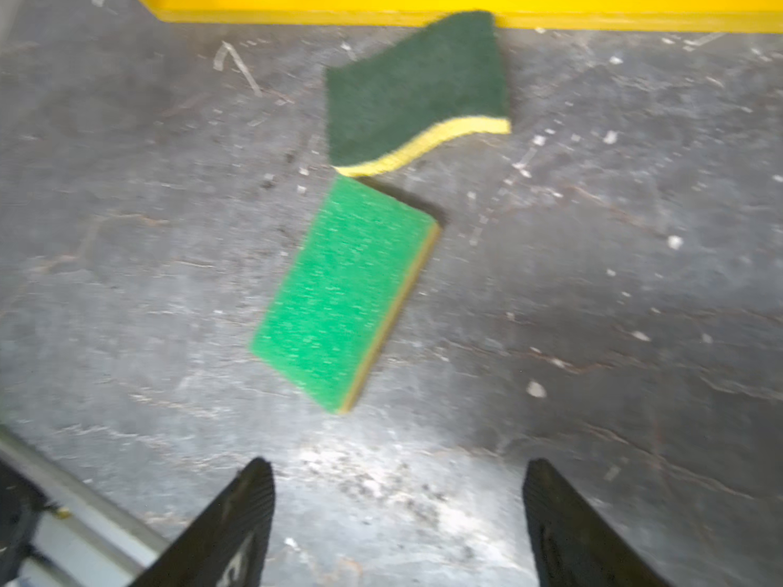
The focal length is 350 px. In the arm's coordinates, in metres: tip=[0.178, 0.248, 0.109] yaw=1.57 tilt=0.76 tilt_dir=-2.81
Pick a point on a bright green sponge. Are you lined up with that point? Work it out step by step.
Bright green sponge: pixel (360, 259)
Going straight down, the gripper lands at: (453, 419)
Error right in the picture ≈ -0.046 m
Error up in the picture ≈ 0.082 m
Picture right, in the arm's axes = (cos(yaw), sin(yaw)) = (cos(1.57), sin(1.57)) = (0.001, 1.000)
Picture up, in the arm's axes = (-sin(yaw), cos(yaw)) = (-1.000, 0.001)
Move = error right × picture right + error up × picture up = -0.046 × (0.001, 1.000) + 0.082 × (-1.000, 0.001) = (-0.082, -0.046) m
Goal = tip + move = (0.178, 0.248) + (-0.082, -0.046) = (0.096, 0.202) m
Distance to move = √((-0.082)² + (-0.046)²) = 0.094 m
Lined up (within 0.02 m)? 0.094 ≥ 0.02, so no
